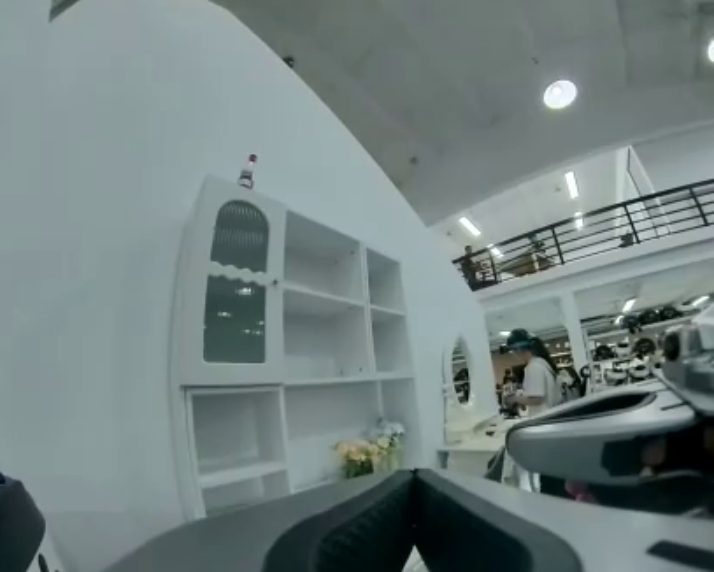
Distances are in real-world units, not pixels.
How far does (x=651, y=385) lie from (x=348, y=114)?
5.403m

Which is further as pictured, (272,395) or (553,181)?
(553,181)

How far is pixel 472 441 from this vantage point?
5.027ft

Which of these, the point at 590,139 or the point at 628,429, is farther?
the point at 590,139

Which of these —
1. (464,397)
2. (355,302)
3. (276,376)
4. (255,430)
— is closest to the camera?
(276,376)

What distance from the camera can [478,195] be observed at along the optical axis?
200.62 inches

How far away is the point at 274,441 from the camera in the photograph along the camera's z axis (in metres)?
0.770

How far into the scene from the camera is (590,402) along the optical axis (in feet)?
0.361

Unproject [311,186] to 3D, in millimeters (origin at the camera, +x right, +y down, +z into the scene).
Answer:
(-268, -568, 1535)

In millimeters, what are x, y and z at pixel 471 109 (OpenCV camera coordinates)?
(1951, -3405, 4351)

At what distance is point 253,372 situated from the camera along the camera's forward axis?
745 millimetres

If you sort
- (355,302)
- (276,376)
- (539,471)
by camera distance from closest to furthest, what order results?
1. (539,471)
2. (276,376)
3. (355,302)

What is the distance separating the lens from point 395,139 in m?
4.933

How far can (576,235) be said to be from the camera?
385.1cm

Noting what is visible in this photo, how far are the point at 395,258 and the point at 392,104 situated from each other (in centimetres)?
429.6

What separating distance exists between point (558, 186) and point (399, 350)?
6.467 metres

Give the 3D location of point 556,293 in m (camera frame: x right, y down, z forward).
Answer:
(3.278, 0.015, 3.623)

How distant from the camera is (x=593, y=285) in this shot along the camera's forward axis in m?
3.191

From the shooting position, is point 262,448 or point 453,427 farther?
point 453,427

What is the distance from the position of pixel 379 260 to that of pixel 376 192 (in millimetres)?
825

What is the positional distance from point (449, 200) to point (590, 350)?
4009 mm

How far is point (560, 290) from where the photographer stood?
3580mm

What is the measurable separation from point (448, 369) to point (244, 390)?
160.6cm
